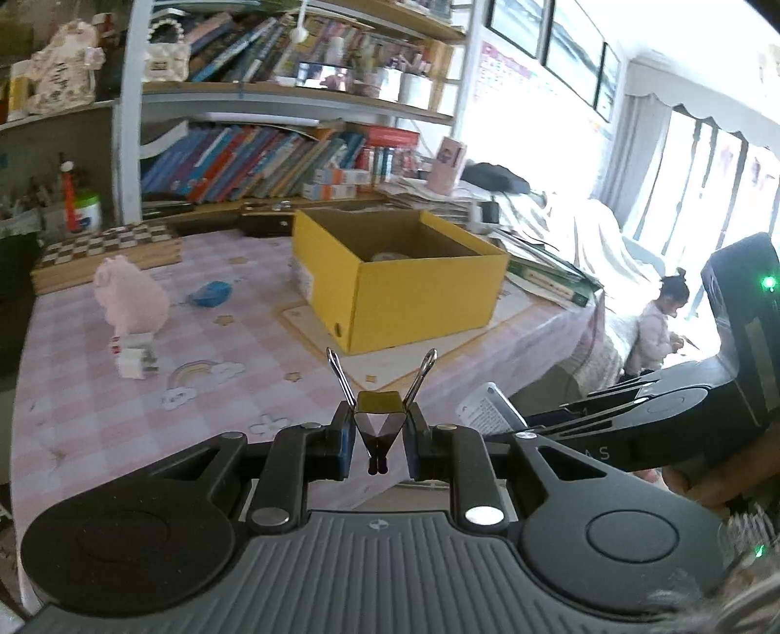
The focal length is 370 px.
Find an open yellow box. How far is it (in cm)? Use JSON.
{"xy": [415, 288], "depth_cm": 41.7}
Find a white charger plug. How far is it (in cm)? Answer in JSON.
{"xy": [134, 364], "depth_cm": 31.6}
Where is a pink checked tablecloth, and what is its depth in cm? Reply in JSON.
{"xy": [98, 415], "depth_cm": 27.3}
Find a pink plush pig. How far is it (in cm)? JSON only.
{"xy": [129, 295], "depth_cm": 34.7}
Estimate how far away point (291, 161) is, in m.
0.86
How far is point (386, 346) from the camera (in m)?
0.45
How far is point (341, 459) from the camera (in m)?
0.09
